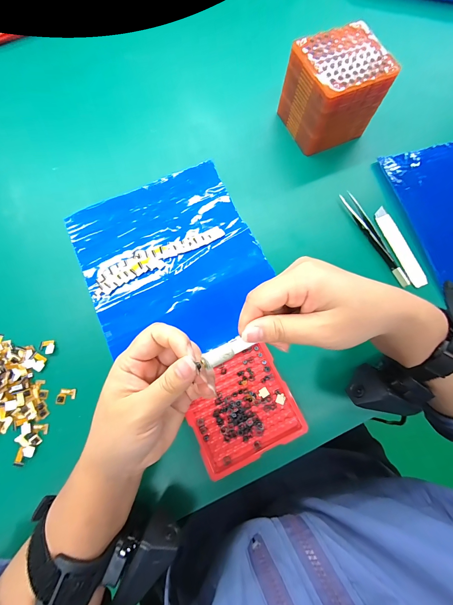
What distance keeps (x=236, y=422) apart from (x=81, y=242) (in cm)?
26.5

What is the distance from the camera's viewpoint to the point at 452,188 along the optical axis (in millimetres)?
321

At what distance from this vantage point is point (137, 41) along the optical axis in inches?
17.67

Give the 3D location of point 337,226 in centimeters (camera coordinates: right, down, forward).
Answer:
(13.2, -9.0, 31.2)

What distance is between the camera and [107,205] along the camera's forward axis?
0.32m

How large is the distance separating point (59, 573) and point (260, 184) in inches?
15.31

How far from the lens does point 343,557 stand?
19.4cm

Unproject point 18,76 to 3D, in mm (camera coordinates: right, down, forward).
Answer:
(-311, -338, 395)

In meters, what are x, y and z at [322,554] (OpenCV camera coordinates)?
(0.072, 0.189, 0.198)

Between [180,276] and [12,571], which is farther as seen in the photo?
[180,276]

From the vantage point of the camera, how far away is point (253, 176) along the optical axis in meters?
0.33

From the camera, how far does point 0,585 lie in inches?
7.22

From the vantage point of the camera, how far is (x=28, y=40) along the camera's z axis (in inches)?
16.24

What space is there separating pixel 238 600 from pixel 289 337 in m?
0.20

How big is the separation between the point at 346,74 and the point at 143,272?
0.30 m

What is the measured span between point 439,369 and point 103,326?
31.0cm

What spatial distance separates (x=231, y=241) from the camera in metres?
0.30

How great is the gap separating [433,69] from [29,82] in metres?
0.62

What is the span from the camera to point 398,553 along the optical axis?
18.2 centimetres

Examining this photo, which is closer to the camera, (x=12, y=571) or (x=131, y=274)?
(x=12, y=571)

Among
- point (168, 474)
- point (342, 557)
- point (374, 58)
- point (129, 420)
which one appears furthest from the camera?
point (374, 58)

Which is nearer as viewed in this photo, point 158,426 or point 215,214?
point 158,426

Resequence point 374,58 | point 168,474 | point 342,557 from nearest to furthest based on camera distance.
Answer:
point 342,557 < point 168,474 < point 374,58
